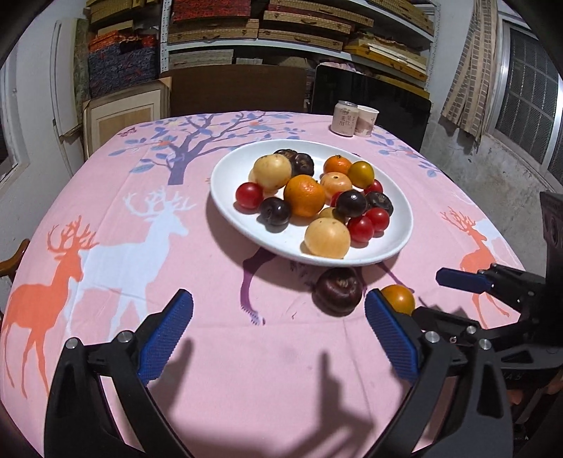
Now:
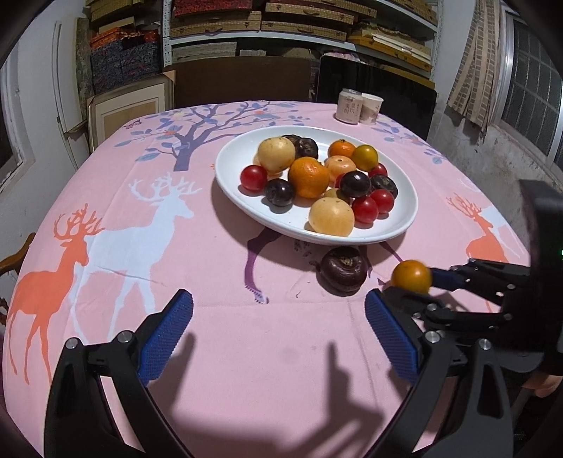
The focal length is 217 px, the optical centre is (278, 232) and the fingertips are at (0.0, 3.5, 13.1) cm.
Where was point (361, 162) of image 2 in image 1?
[357, 179]
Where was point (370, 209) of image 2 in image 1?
[366, 229]
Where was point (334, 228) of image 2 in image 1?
[329, 250]
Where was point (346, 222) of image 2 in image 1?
[341, 244]
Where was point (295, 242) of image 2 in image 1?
[290, 262]
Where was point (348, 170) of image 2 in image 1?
[345, 189]
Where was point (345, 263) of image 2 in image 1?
[341, 284]
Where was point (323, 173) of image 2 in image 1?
[319, 192]
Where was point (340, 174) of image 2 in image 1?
[336, 192]
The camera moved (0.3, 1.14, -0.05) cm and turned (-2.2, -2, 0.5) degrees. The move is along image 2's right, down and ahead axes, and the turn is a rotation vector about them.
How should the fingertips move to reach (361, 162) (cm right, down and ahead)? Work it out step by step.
Match in image 1: (357, 179)
Lens distortion: small
With the camera's turn undone = (357, 179) rotated by (2.2, 2, -0.5) degrees = (366, 169)
Parallax in y = 169 - 162 = 7 px, too small to triangulate
Depth ≈ 25.8 cm
Right of the camera ≈ 10.8 cm
Down from the camera ≈ -9.1 cm
Offset = (right, down, depth) - fingertips = (10.8, -9.1, 25.8) - (0.0, 3.5, 13.1) = (10.8, -12.6, 12.7) cm
If I closed now, would that point be between the fingertips? no
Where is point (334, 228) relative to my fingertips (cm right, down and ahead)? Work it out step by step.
Match in image 1: (329, 250)
Lens distortion: small
With the camera's turn undone = (329, 250) rotated by (2.2, 2, -0.5) degrees = (337, 241)
Parallax in y = 241 - 228 = 13 px
Pixels from centre = 241 - 232 = 9 px
Depth = (focal length × move down - pixels from centre × move ahead) / parallax = (217 × 1.14 - 9 × (-0.05)) / 13 = (247.38 - (-0.45)) / 13 = 247.83 / 13 = 19.1 cm
Right of the camera = (x - centre x) × depth / focal length = (334 - 278) × 19.1 / 217 = 4.9 cm
Down from the camera = (y - centre y) × depth / focal length = (228 - 232) × 19.1 / 217 = -0.4 cm
Offset = (right, down, depth) - fingertips = (4.9, -0.4, 19.1) - (0.0, 3.5, 13.1) = (4.9, -3.9, 6.0) cm
If I closed now, would that point be between the fingertips? no
